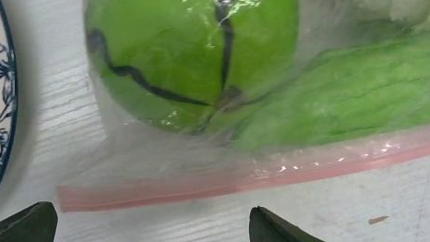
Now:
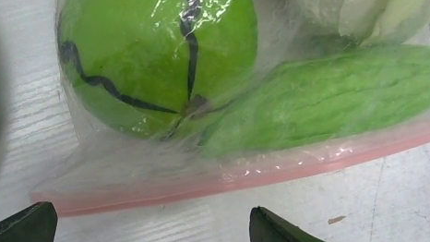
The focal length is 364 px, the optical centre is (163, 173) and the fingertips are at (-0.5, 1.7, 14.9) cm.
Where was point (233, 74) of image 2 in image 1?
[271, 63]
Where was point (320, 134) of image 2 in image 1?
[365, 128]
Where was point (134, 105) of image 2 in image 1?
[163, 97]
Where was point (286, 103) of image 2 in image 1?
[328, 95]
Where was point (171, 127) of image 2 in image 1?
[202, 120]
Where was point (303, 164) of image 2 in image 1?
[344, 161]
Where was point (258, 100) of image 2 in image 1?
[297, 91]
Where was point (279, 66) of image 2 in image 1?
[322, 54]
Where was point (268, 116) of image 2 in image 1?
[307, 109]
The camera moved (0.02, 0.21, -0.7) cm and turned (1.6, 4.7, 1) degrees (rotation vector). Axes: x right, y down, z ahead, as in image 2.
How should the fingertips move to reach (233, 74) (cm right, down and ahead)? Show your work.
Same point in image 1: (271, 63)
Lens distortion: small
With the camera's turn undone = (271, 63) rotated by (-1.6, -4.7, -1) degrees = (237, 75)
Disparity in x = 237 − 233 = 4 px, too small to triangulate
Estimated depth ≈ 13.4 cm
Right of the camera = (x − centre x) × depth ÷ focal length = (233 − 163) × 13.4 ÷ 364 = 2.6 cm
Down from the camera = (y − centre y) × depth ÷ focal length = (74 − 173) × 13.4 ÷ 364 = -3.6 cm
From the fingertips = (right, down, depth) − fingertips = (2.6, -3.6, 13.4) − (-0.5, 1.7, 14.9) = (3.1, -5.3, -1.5) cm
Between the fingers? no
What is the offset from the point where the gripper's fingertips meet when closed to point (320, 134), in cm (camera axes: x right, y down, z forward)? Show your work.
Same point in image 1: (365, 128)
Lens distortion: small
With the camera's turn undone = (365, 128) rotated by (-1.6, -4.7, -1) degrees = (326, 137)
Disparity in x = 326 − 320 = 6 px, too small to triangulate
Estimated depth ≈ 17.5 cm
Right of the camera = (x − centre x) × depth ÷ focal length = (320 − 163) × 17.5 ÷ 364 = 7.5 cm
Down from the camera = (y − centre y) × depth ÷ focal length = (134 − 173) × 17.5 ÷ 364 = -1.9 cm
From the fingertips = (right, down, depth) − fingertips = (7.5, -1.9, 17.5) − (-0.5, 1.7, 14.9) = (8.0, -3.6, 2.6) cm
Between the fingers? no
